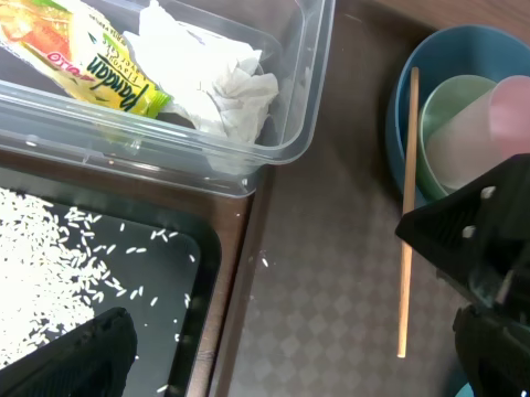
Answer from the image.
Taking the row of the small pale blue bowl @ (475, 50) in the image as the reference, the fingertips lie below it.
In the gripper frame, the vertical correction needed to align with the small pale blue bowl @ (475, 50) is 5 centimetres up.
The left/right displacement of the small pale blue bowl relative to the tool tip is 17 centimetres right.
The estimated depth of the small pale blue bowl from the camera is 33 centimetres.
